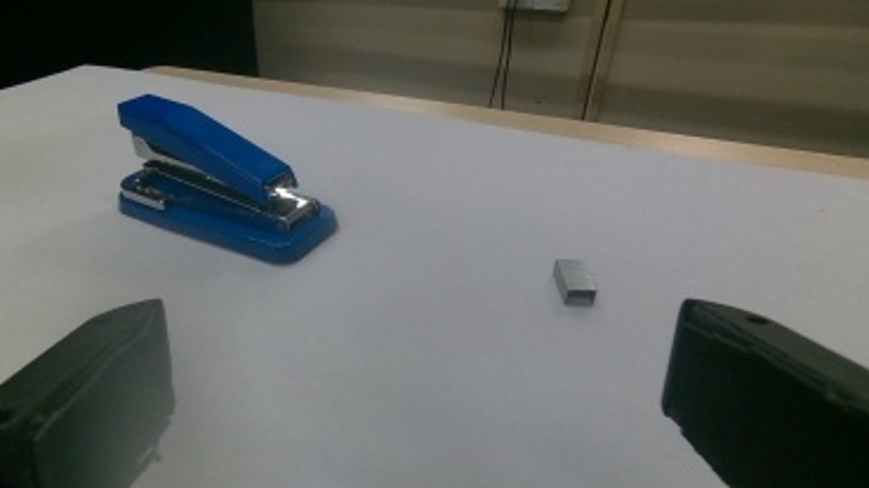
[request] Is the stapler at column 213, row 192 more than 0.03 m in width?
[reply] Yes
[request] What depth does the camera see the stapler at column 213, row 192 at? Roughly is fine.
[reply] 0.27 m
